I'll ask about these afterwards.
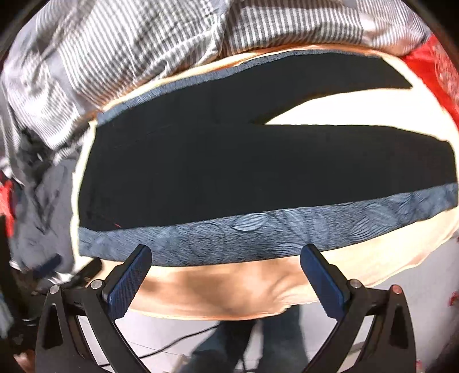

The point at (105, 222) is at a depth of 10.0 in.
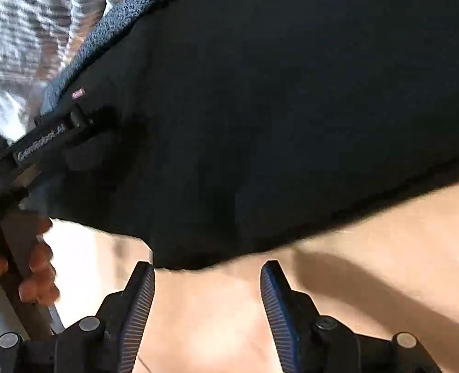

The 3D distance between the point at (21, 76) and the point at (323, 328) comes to 16.6 in.
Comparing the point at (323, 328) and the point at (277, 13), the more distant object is the point at (277, 13).
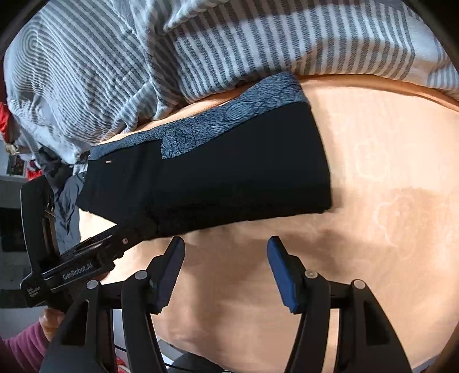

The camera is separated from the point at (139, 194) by 11.6 in.
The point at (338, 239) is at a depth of 6.2 in.
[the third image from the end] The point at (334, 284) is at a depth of 2.6 in.
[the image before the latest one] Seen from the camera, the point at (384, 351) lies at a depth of 2.6 in.
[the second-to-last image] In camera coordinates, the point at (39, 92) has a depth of 13.3 in.
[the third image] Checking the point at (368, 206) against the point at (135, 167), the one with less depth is the point at (368, 206).
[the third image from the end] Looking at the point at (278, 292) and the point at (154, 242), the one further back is the point at (154, 242).
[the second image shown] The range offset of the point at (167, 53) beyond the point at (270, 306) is 2.4 in.
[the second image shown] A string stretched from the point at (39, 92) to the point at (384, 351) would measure 18.3 in.
